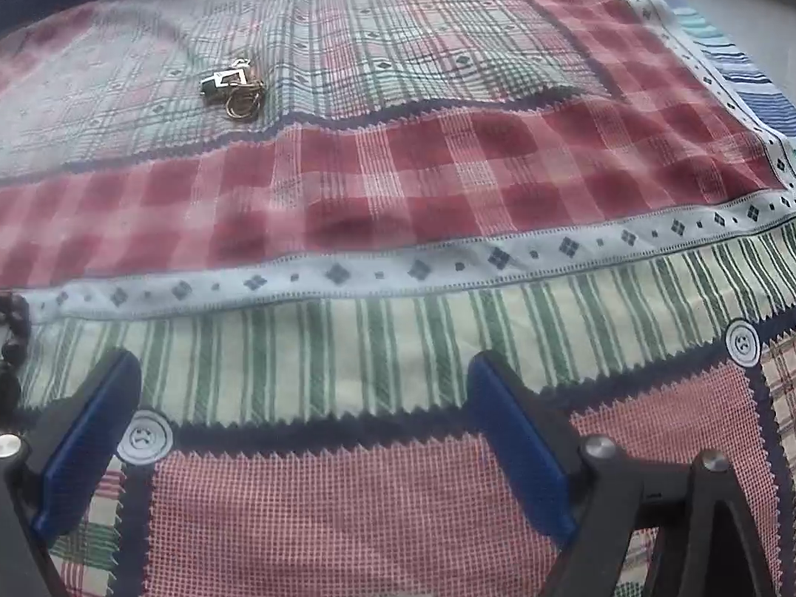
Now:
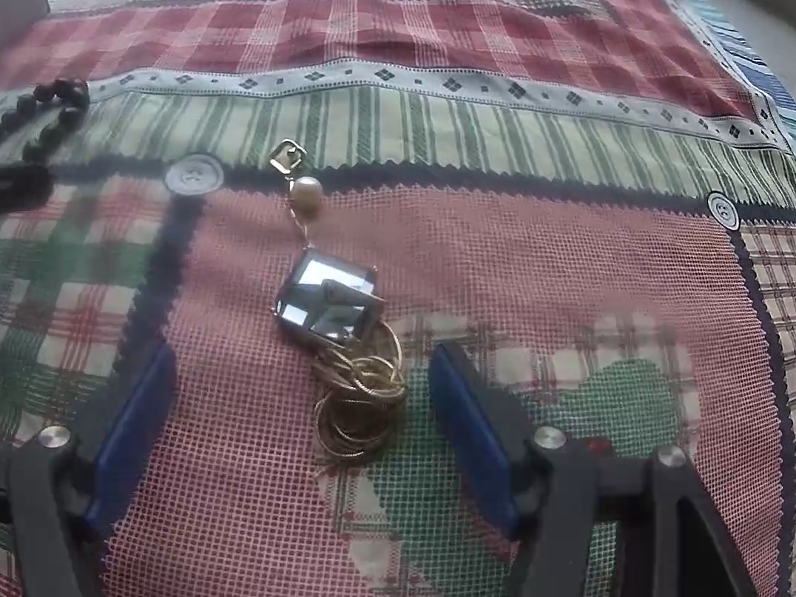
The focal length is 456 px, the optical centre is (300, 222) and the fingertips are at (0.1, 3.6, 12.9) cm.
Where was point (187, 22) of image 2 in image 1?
[120, 197]
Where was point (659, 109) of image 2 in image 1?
[670, 223]
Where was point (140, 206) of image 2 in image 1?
[96, 477]
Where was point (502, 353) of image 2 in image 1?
out of view
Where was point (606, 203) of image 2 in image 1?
[604, 402]
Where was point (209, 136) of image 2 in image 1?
[152, 383]
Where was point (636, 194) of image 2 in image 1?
[643, 371]
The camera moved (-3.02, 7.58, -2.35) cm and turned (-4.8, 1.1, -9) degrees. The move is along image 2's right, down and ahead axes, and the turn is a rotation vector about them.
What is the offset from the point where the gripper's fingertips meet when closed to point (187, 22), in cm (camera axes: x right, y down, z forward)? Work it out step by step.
Match in image 1: (120, 197)
Lens distortion: too large to triangulate
Depth by eye ≈ 25.9 cm
Right of the camera ≈ -7.1 cm
Down from the camera ≈ -12.5 cm
Offset = (right, down, depth) − fingertips = (-7.1, -12.5, 25.9) − (0.1, 3.6, 12.9) = (-7.2, -16.1, 13.0) cm
Between the fingers? no
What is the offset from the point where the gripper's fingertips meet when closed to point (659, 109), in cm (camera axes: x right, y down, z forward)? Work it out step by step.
Match in image 1: (670, 223)
Lens distortion: too large to triangulate
Depth by eye ≈ 18.9 cm
Right of the camera ≈ 20.0 cm
Down from the camera ≈ -6.3 cm
Offset = (right, down, depth) − fingertips = (20.0, -6.3, 18.9) − (0.1, 3.6, 12.9) = (19.9, -9.9, 6.0) cm
Between the fingers? no
